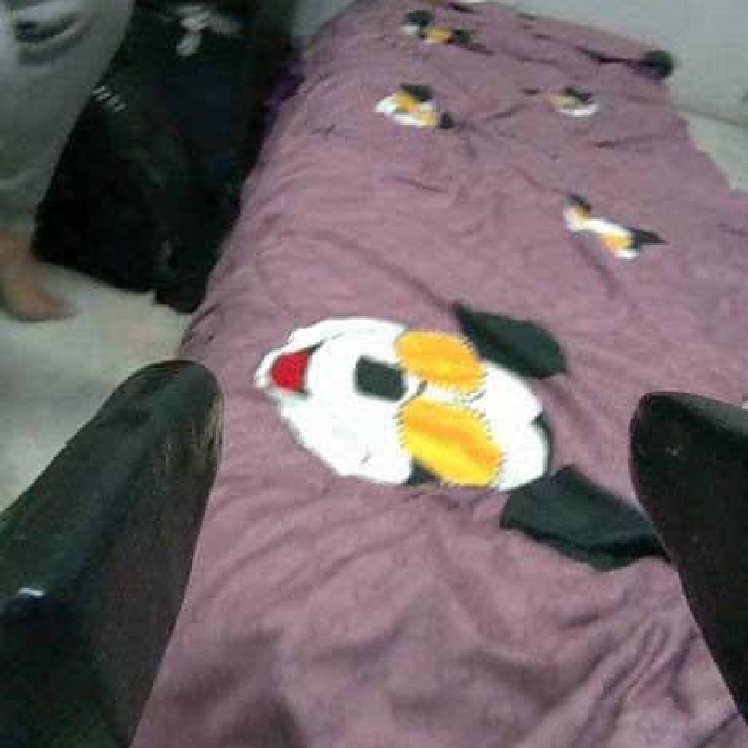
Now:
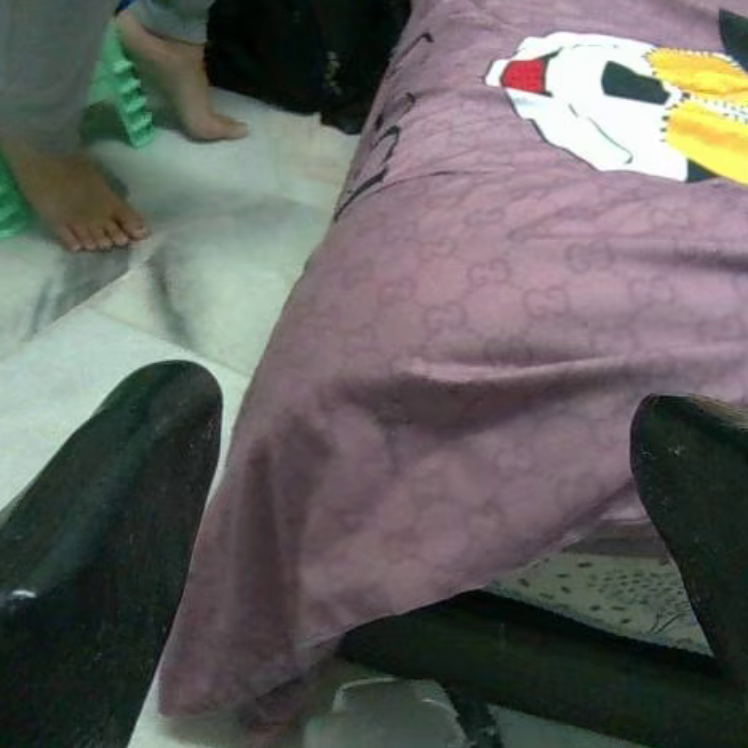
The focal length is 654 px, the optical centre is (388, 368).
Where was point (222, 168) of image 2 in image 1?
[46, 350]
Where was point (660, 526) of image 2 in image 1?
on the gripper
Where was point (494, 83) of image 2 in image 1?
[262, 380]
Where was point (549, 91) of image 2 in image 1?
[307, 389]
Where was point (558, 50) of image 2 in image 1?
[322, 341]
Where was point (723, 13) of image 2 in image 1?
[459, 301]
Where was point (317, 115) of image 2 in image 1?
[151, 294]
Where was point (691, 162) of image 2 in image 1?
[413, 459]
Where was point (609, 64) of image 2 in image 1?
[362, 358]
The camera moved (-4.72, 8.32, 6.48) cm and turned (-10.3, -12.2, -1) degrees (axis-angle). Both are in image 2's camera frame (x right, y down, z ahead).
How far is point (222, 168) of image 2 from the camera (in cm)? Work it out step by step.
Same point in image 1: (46, 350)
Lens distortion: small
With the camera's turn undone = (46, 350) rotated by (10.3, 12.2, 1) degrees = (204, 232)
Shift in y = 232 − 168 = 64 px
Pixels from centre = 232 − 368 = -136 px
Depth = (focal length × move down − pixels from centre × move ahead) ÷ shift = (654 × 8.32 − (-136) × 6.48) ÷ 64 = (5441.28 − (-881.28)) ÷ 64 = 6322.56 ÷ 64 = 98.8 cm
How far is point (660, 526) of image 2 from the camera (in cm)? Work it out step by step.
Same point in image 1: it moves with the camera, so can't triangulate
Depth ≈ 9.4 cm
